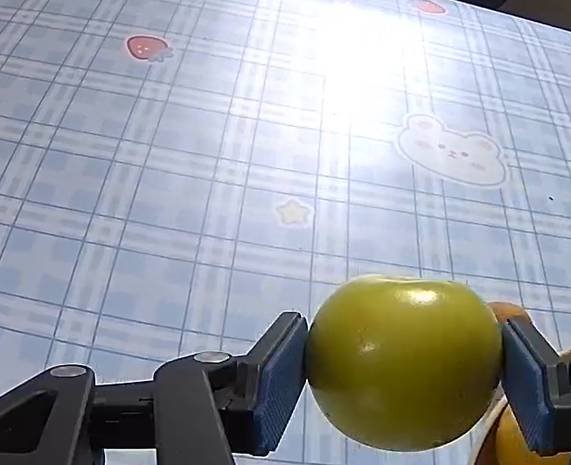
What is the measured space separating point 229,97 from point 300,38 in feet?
0.275

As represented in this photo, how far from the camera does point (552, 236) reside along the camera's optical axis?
33.5cm

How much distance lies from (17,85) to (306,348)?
0.900ft

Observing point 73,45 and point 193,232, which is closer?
point 193,232

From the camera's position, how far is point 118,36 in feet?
1.261

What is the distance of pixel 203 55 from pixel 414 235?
17.1 centimetres

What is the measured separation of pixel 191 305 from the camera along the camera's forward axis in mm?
275

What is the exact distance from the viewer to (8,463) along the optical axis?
0.240ft

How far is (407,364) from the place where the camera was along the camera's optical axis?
0.132m

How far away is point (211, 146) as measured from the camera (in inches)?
13.26

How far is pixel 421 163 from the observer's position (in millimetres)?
356

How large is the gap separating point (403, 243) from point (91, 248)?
0.149 meters

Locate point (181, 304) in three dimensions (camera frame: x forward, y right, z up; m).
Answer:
(0.274, -0.045, -0.031)

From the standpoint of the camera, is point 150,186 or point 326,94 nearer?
point 150,186

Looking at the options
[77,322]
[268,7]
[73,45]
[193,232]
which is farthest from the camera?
[268,7]

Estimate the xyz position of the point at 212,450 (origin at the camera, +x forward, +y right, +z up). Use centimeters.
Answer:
(7.9, -1.0, -2.7)

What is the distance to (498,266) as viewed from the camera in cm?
31.5

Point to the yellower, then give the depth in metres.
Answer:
(406, 373), 0.132 metres
